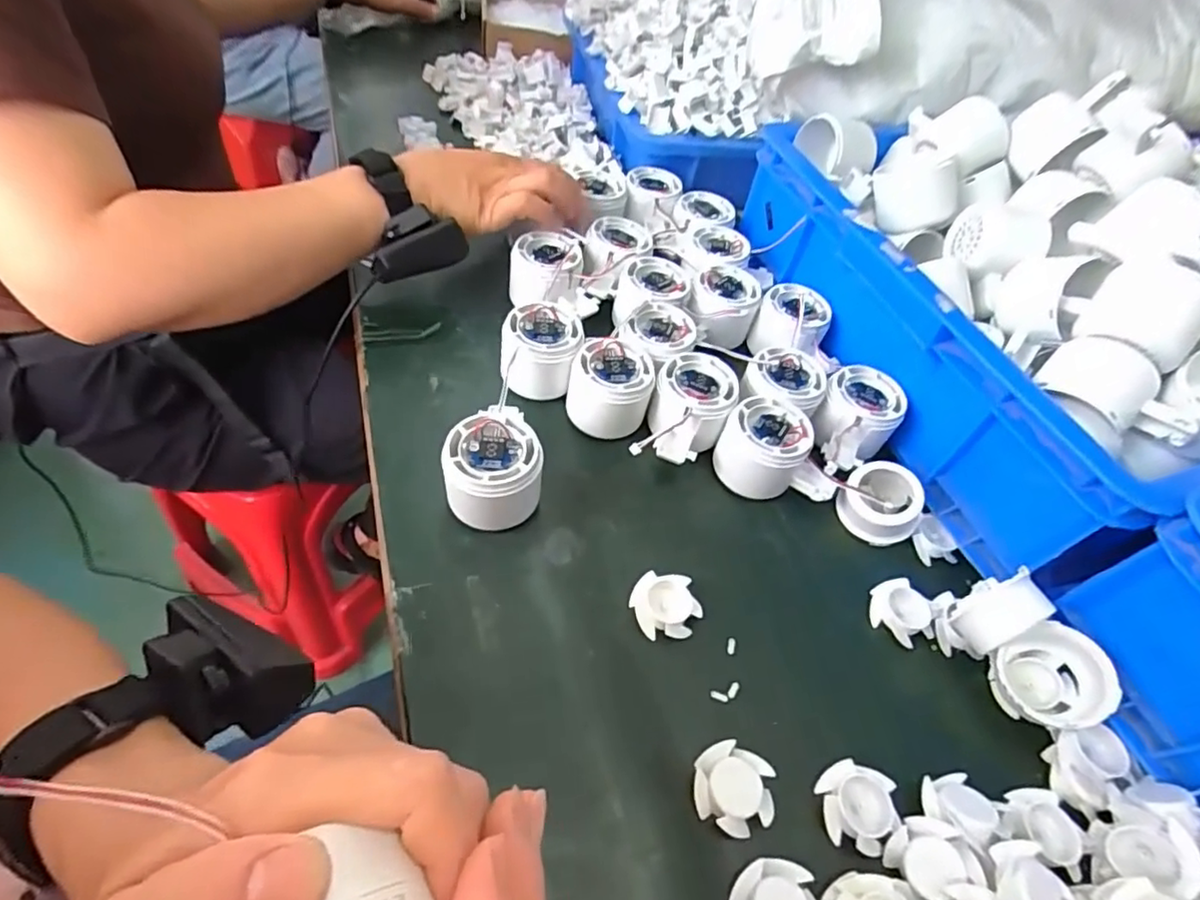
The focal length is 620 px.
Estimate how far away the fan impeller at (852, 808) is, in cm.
31.6
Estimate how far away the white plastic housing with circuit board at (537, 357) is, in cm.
45.9
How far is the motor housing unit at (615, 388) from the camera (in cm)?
44.9
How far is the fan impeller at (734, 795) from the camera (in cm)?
31.2
